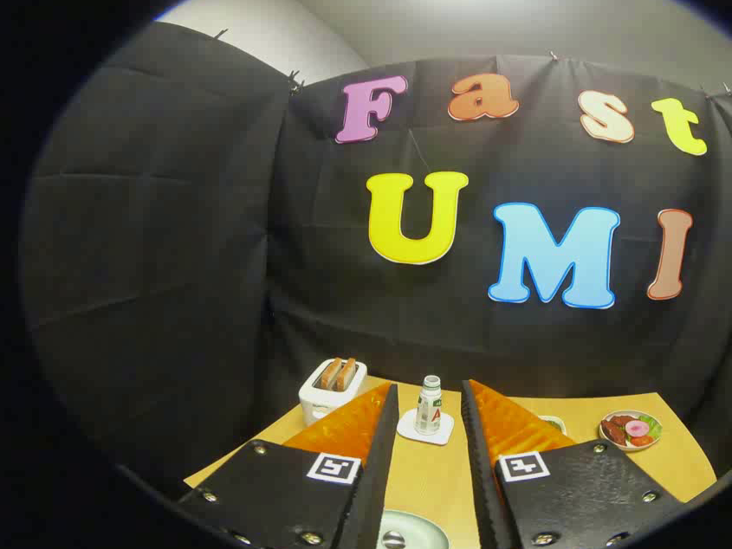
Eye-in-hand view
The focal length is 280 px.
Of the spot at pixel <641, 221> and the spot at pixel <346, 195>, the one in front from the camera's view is the spot at pixel <641, 221>.
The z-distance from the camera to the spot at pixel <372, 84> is 79 centimeters.
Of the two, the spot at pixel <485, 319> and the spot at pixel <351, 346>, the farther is the spot at pixel <351, 346>.
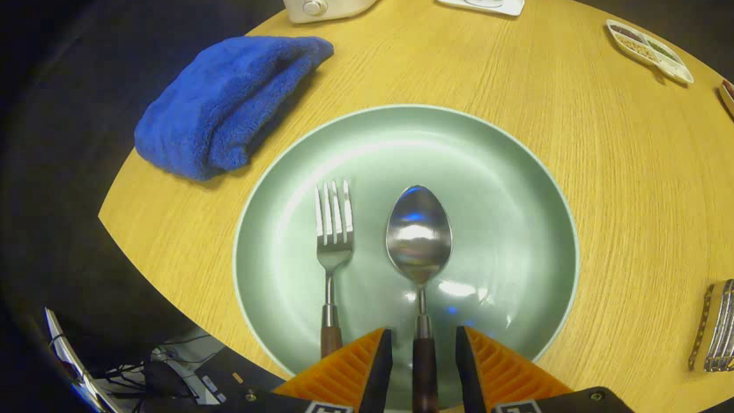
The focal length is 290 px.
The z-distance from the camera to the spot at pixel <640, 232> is 14 centimeters.
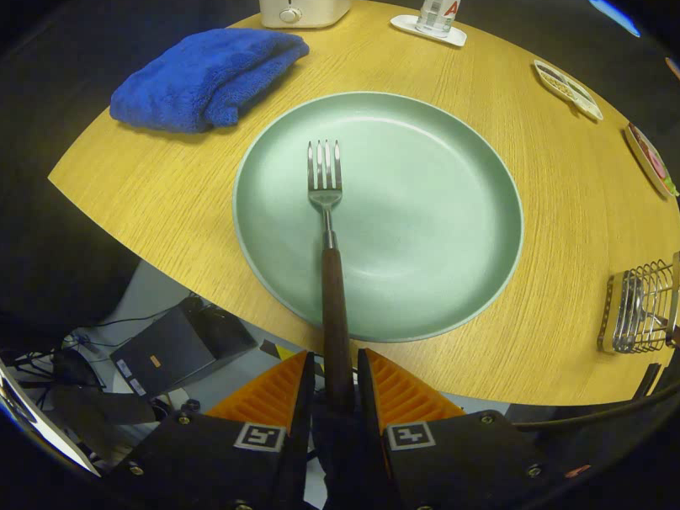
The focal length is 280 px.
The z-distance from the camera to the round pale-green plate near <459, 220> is 18 centimeters.
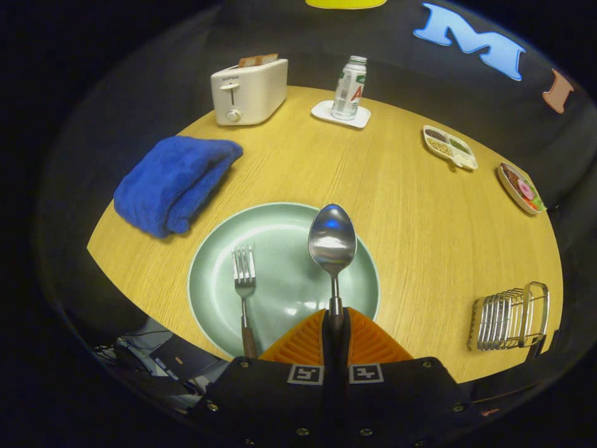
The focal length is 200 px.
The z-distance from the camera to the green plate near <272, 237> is 23 centimeters.
